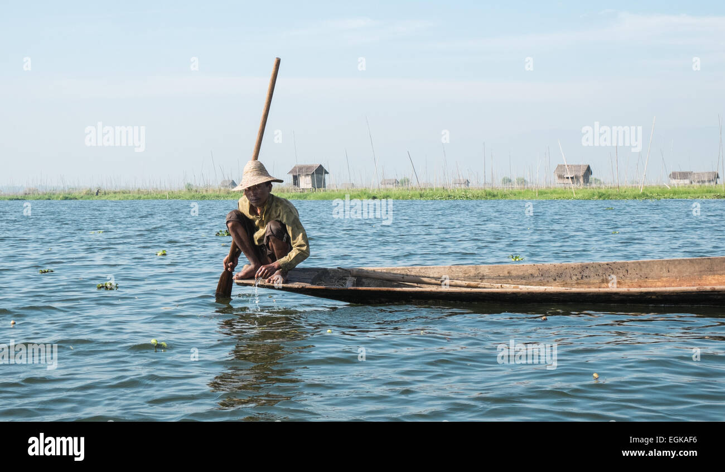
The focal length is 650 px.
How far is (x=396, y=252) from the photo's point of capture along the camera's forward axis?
13508mm

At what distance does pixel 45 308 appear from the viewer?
758 cm

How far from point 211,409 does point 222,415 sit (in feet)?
0.49

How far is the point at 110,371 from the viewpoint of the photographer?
198 inches

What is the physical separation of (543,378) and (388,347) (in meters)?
1.48

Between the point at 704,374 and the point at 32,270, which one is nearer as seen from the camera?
the point at 704,374

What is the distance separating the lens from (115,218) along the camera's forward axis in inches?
1161

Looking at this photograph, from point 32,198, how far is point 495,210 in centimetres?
4908

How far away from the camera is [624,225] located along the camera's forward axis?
20.0 meters

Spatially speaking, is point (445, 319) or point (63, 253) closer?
point (445, 319)

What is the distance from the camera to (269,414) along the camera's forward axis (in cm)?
411

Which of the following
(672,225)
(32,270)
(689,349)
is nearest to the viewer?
(689,349)

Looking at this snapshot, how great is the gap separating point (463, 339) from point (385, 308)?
1.57 metres

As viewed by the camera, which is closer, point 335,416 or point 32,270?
point 335,416

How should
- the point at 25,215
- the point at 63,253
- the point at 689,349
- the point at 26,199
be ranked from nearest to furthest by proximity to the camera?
the point at 689,349 → the point at 63,253 → the point at 25,215 → the point at 26,199

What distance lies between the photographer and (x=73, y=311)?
24.3 feet

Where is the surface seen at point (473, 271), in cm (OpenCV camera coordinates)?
(136, 43, 803)

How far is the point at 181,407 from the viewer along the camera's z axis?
422cm

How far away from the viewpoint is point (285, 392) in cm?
453

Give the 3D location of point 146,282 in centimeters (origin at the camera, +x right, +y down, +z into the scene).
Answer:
(-320, 69, 973)

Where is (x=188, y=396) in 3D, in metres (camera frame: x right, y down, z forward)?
(-1.18, 1.08, 4.42)

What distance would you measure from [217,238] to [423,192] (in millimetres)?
27153

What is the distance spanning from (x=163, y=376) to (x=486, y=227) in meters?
16.7
